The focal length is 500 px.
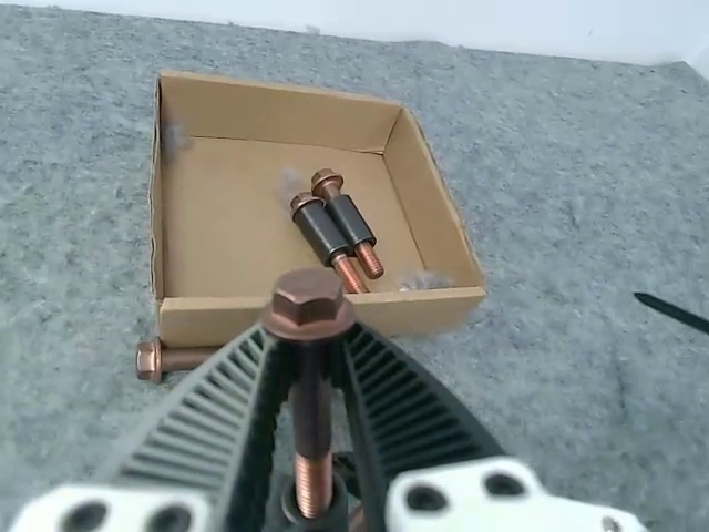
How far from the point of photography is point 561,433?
0.800 ft

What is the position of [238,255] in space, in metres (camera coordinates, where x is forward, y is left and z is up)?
(0.265, 0.061, 0.004)

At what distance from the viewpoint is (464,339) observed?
26.5 cm

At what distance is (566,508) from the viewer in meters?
0.070

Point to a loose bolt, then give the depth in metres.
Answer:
(156,359), 0.204 metres

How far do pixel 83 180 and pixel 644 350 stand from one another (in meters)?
0.330

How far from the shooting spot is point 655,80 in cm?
58.2

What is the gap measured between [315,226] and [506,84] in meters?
0.302

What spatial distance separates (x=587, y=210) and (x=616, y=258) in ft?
0.160

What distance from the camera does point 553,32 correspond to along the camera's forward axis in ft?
1.768

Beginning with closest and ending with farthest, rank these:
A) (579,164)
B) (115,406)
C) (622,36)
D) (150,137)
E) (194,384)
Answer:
(194,384) → (115,406) → (150,137) → (579,164) → (622,36)

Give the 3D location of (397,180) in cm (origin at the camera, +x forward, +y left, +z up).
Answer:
(33.4, -2.9, 5.6)

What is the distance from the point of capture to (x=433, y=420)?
8.7cm

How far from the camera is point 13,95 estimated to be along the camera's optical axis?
0.984ft

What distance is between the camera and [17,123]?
0.286m

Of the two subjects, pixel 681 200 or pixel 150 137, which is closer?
pixel 150 137

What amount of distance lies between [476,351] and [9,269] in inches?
8.96

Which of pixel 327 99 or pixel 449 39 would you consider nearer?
pixel 327 99
